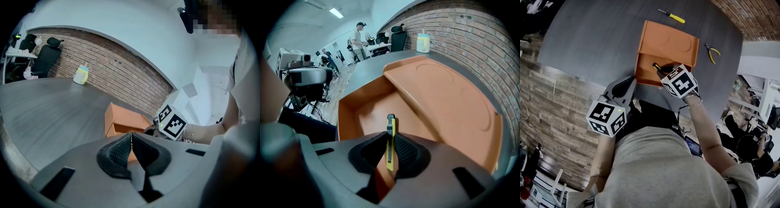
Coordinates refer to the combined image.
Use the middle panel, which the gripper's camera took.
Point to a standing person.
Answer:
(358, 38)

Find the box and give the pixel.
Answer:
(455, 106)

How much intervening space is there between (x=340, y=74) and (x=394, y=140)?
12.679 feet

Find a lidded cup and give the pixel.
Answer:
[423,42]

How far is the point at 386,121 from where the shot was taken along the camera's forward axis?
12.8 cm

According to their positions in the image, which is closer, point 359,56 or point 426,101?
point 426,101

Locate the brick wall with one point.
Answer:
(463, 29)

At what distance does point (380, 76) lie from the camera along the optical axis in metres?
0.130

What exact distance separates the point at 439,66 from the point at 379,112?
0.186 metres

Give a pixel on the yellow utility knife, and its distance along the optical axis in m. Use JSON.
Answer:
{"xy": [390, 127], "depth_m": 0.112}

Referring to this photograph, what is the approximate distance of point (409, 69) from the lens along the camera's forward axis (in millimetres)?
116

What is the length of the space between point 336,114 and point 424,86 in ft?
5.231

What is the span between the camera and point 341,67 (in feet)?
8.909

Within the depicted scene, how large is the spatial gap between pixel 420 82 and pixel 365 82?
9.21 inches

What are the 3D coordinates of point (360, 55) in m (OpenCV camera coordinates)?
(-0.980, -1.524, 1.585)

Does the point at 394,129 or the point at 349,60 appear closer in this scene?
the point at 394,129

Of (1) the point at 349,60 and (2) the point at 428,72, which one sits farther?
(1) the point at 349,60

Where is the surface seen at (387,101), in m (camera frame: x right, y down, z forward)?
(-0.008, -0.002, 0.157)

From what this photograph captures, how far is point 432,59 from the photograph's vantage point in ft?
1.028

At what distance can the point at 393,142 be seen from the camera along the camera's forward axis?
0.104 m

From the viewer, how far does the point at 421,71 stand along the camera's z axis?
0.106 metres

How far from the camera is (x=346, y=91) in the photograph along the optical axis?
24.3 centimetres
